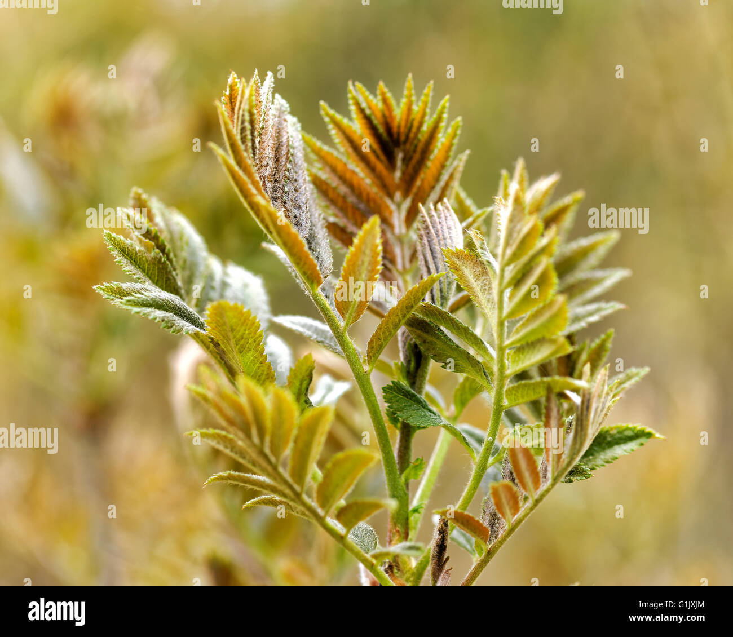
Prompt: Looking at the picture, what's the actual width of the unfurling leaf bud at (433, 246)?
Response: 9 mm

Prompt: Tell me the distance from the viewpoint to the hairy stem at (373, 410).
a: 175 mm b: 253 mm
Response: a

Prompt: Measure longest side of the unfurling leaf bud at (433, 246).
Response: 19 mm

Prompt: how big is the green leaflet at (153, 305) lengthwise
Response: 20 mm

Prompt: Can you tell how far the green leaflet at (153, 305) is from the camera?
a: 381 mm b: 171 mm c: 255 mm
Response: b

